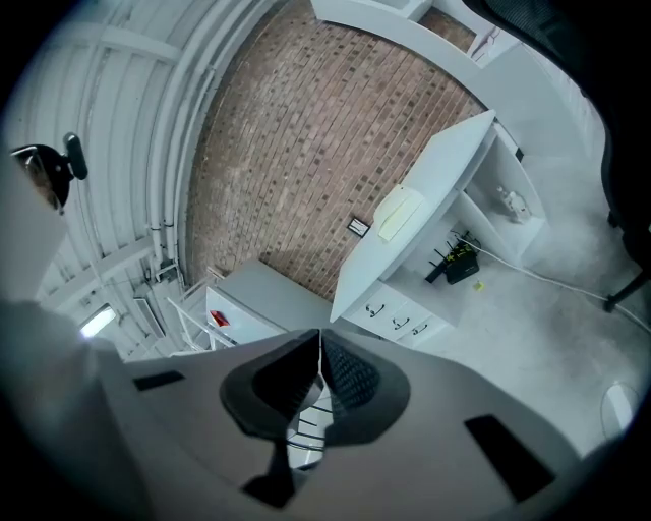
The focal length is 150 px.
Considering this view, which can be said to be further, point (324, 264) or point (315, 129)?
point (324, 264)

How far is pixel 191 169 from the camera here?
1199 mm

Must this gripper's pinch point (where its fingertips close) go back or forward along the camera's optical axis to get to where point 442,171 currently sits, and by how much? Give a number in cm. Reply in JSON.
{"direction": "forward", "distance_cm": 37.8}

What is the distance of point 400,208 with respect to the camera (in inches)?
23.22

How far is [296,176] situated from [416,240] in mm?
961

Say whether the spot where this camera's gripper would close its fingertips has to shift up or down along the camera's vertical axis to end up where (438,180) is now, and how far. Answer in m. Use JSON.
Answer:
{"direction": "up", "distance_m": 0.356}

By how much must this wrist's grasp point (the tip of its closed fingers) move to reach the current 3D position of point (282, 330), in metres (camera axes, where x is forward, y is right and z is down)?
(0.879, -0.280, 0.456)

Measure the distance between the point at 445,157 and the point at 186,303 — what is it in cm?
223.3

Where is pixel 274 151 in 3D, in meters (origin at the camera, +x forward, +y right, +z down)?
(1.028, -0.385, -0.819)

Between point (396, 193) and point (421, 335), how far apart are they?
0.90 meters

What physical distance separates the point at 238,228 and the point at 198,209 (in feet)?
1.96

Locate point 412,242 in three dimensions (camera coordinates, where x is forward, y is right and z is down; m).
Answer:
(0.550, 0.346, -0.054)

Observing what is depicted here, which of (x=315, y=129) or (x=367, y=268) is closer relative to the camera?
(x=367, y=268)

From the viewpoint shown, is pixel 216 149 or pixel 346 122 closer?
pixel 346 122

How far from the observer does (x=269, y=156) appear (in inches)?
41.35

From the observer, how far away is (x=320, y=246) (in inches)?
51.51

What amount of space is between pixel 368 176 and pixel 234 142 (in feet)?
3.81

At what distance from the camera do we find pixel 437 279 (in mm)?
1120

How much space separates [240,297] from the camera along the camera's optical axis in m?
1.01

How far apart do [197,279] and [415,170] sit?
2835 mm

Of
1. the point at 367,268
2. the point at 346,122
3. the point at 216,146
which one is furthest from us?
the point at 216,146

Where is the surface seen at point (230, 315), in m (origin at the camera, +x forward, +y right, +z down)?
(0.989, -0.686, 0.437)

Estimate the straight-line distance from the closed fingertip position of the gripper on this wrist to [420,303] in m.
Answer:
0.85

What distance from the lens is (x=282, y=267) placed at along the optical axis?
1484 millimetres

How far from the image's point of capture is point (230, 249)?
1526 mm

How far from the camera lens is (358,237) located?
47.52 inches

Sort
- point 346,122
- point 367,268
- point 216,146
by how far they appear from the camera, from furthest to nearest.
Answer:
point 216,146 → point 346,122 → point 367,268
